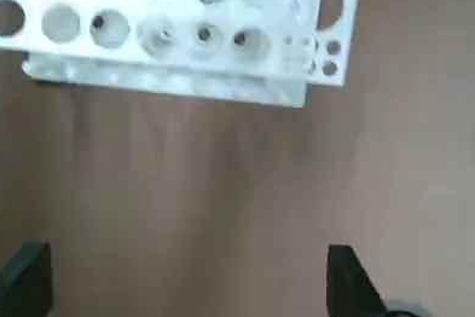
For the arm to point straight at the white perforated rack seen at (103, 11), its up/down shift in the gripper's own frame is nine centimetres up.
The approach depth from the fingertips to the white perforated rack is about thirteen centimetres.
The off-center distance of the white perforated rack from the gripper centerline is six centimetres to the left.
